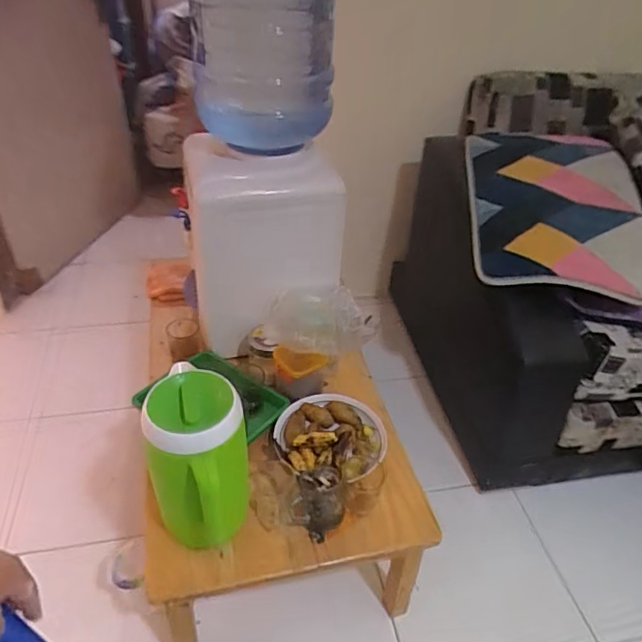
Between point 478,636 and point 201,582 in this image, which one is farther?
point 478,636

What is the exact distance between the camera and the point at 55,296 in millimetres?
1774

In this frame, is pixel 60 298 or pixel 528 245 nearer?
pixel 528 245

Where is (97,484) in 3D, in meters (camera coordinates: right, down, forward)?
(-0.569, 0.416, 1.336)

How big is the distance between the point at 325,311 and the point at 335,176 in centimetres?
27.2

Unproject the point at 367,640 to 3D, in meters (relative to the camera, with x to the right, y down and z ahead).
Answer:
(0.091, 0.621, 1.019)

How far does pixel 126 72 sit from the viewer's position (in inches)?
76.81

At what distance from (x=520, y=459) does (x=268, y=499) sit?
2.183ft

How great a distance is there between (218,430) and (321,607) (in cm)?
58.8

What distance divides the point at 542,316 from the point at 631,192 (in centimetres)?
38.3

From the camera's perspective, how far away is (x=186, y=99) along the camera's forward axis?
1.834 meters

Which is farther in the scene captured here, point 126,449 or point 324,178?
point 126,449

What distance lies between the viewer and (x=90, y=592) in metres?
1.066

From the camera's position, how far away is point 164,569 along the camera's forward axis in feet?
2.688

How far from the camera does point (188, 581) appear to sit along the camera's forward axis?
80.9 centimetres

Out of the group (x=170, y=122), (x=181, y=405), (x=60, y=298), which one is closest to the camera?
(x=181, y=405)

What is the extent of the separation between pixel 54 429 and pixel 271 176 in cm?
91.6

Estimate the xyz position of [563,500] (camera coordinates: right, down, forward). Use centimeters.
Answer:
(58.3, 43.2, 126.5)

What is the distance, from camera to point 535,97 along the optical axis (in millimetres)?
1487

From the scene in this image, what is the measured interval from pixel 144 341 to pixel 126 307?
0.535 feet

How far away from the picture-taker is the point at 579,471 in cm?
130.6

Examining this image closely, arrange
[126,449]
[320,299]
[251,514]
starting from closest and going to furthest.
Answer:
[251,514] < [320,299] < [126,449]

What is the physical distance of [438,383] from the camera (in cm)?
129.4
